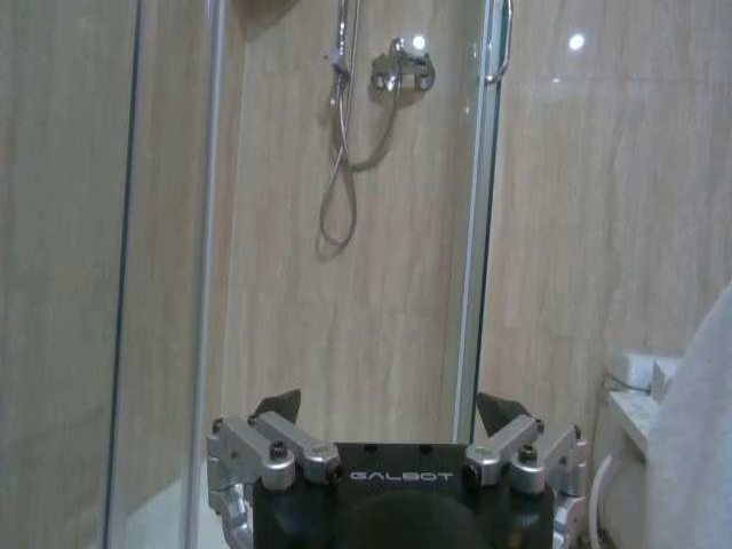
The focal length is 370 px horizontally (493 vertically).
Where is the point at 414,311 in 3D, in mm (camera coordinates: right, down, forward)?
(132, 87, 1148)

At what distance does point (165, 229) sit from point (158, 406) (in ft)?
1.17

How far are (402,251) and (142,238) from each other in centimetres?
78.1

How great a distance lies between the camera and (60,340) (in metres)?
0.49

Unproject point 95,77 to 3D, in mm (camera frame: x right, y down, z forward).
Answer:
(-371, -197, 497)

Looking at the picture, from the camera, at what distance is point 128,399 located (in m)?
0.48

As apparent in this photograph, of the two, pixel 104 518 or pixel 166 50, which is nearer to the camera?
pixel 104 518

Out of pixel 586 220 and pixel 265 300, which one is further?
pixel 265 300

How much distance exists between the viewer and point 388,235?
3.848 feet

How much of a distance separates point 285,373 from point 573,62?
1.14 metres

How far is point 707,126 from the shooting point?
41.00 inches

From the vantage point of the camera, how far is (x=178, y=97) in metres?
1.00

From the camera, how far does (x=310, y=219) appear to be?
1.21 m

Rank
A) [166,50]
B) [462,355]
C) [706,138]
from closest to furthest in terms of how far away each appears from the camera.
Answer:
[462,355] < [166,50] < [706,138]

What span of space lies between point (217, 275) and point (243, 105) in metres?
0.44

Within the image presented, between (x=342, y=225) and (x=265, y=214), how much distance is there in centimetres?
26.2

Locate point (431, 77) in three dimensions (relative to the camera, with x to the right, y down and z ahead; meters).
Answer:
(0.189, -0.463, 1.173)

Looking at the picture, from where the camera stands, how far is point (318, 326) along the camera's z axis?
1191mm

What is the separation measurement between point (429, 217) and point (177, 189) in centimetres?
72.6

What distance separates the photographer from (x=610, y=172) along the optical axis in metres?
1.08

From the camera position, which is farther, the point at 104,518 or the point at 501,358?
the point at 501,358

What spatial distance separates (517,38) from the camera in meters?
1.11

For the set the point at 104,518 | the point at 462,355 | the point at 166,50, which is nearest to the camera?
the point at 104,518
